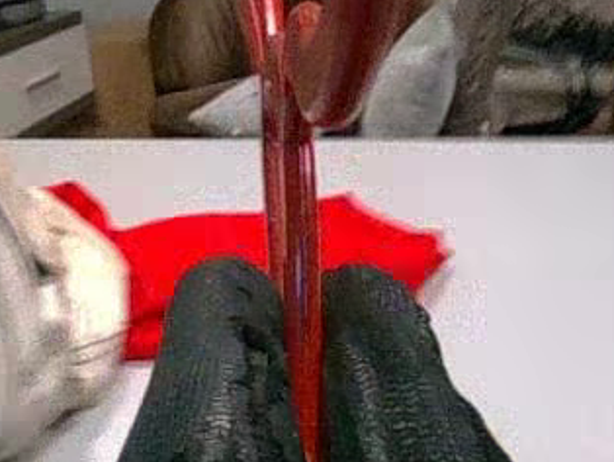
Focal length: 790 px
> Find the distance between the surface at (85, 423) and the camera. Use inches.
13
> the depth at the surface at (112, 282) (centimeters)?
38
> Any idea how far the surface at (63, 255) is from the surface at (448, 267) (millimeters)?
211
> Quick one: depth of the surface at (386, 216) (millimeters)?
517
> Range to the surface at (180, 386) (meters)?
0.07
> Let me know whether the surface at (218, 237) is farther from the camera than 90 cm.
No
